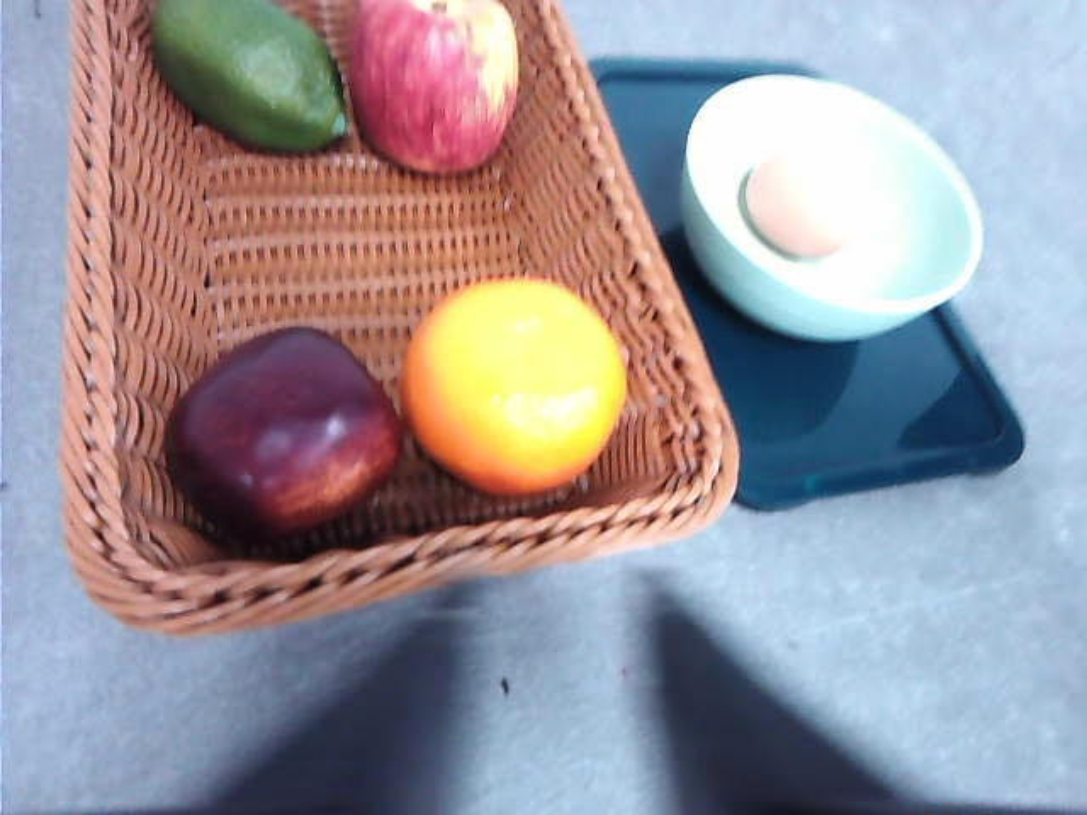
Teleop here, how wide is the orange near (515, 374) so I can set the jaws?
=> About 7.3 centimetres.
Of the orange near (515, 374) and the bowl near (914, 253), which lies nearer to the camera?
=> The orange.
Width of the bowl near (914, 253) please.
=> About 14.0 centimetres.
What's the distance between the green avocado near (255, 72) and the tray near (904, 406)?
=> About 31.5 centimetres.
